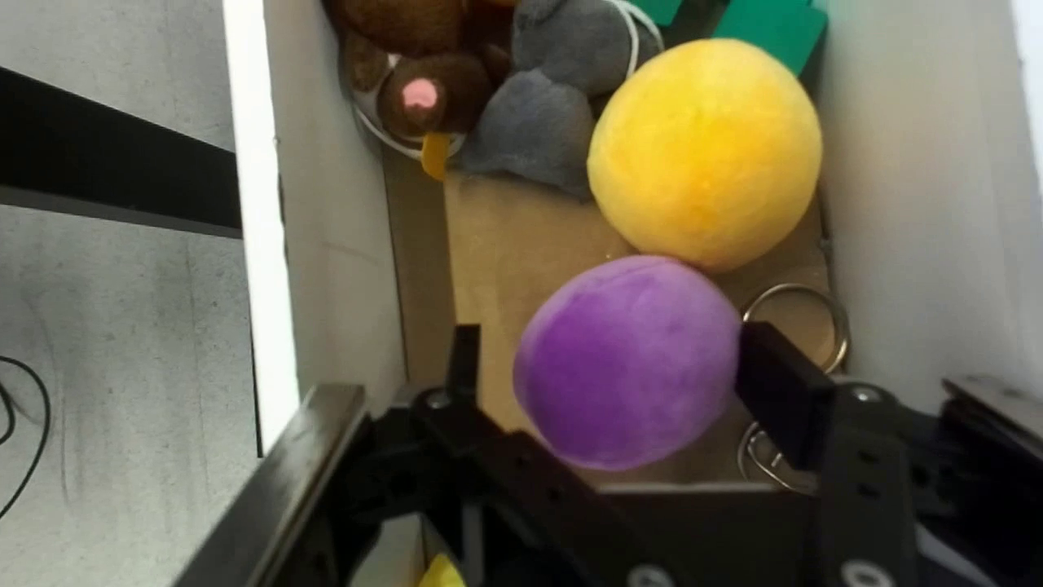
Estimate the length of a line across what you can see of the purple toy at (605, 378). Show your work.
True span ≈ 6.2 cm
Edges: (534, 426), (726, 298)
Apparent span = √((726 - 534)² + (426 - 298)²) = 231 px
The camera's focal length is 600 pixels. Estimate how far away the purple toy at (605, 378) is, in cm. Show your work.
Depth = focal length · true span / apparent span = 600 · 6.2 / 231 = 16.1 cm
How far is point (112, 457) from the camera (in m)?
0.761
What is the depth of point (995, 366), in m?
0.131
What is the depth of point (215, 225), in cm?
57.3
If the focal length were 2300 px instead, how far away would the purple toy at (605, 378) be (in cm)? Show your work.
Depth = focal length · true span / apparent span = 2300 · 6.2 / 231 = 61.7 cm
